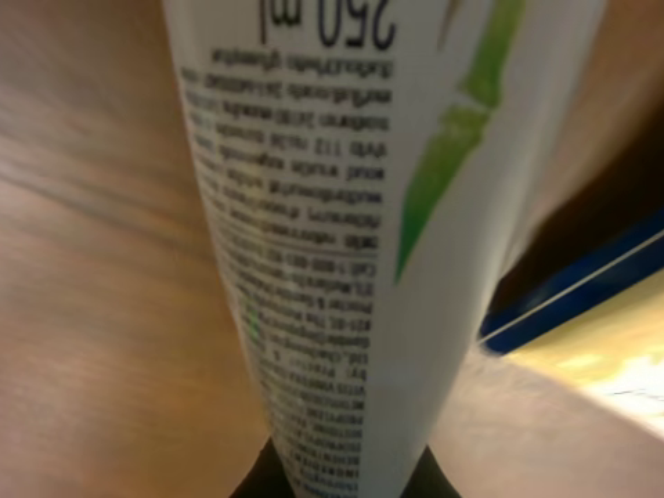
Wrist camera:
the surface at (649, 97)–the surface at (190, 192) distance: 0.14 metres
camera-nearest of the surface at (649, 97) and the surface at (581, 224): the surface at (649, 97)
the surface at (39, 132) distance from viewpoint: 0.15 metres
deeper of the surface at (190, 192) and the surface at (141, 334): the surface at (141, 334)
